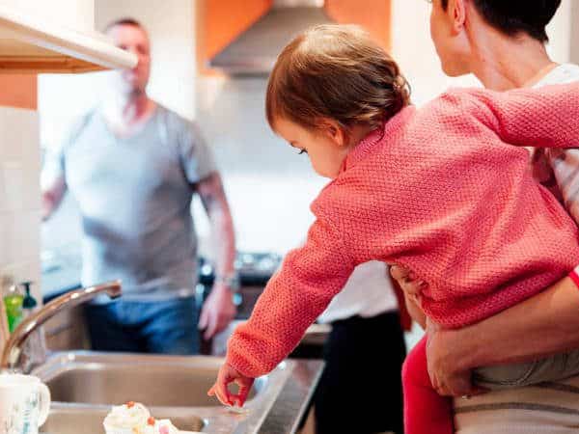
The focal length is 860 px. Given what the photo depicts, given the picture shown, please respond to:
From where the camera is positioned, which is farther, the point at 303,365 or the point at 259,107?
the point at 259,107

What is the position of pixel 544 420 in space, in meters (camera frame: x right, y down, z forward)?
(0.33, 0.26, 1.11)

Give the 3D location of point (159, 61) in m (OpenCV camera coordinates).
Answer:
(-0.57, -0.68, 3.76)

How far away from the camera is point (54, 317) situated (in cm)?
260

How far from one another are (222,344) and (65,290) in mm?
621

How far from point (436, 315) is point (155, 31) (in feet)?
9.36

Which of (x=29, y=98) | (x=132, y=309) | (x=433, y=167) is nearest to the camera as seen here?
(x=433, y=167)

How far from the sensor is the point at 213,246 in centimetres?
292

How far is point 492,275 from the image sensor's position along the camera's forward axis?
3.33 ft

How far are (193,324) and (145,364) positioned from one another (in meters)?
0.79

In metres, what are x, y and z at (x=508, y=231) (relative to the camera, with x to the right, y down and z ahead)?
(0.26, 0.02, 1.03)

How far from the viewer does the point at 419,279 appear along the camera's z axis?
1.08 m

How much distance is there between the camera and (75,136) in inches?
111

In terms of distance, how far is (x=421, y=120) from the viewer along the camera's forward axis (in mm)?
1077

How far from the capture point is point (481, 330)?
1.05 meters

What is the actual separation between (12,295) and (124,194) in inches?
36.7

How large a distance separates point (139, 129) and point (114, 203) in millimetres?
268

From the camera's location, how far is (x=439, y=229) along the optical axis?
3.33 ft

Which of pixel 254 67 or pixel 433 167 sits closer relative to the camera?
pixel 433 167

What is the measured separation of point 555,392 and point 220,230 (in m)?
1.86

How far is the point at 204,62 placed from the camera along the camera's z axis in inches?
162

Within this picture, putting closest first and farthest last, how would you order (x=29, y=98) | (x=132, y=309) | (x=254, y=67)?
1. (x=29, y=98)
2. (x=132, y=309)
3. (x=254, y=67)

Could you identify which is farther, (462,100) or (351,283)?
(351,283)
